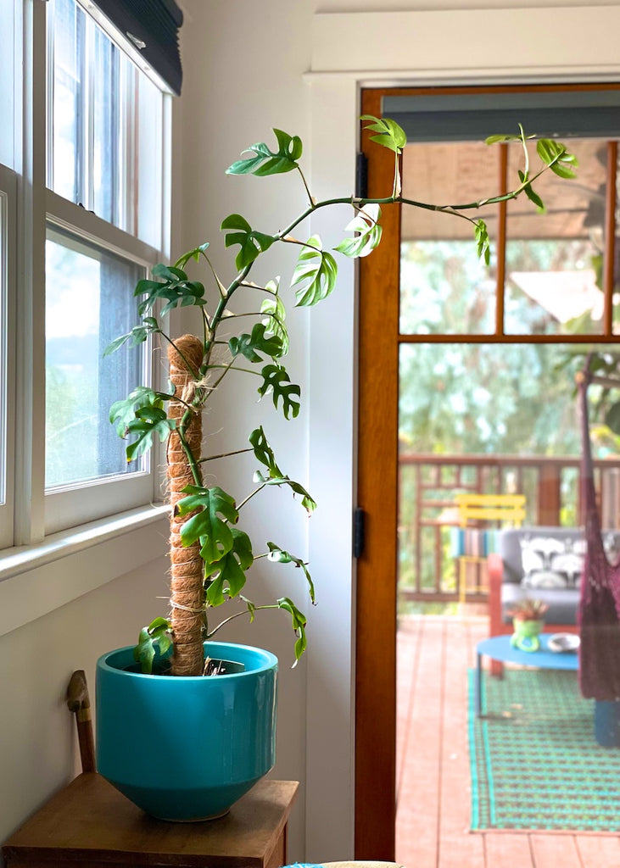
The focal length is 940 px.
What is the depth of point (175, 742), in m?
1.332
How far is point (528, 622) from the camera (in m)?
2.305
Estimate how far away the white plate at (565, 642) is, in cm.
227.9
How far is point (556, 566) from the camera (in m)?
2.289
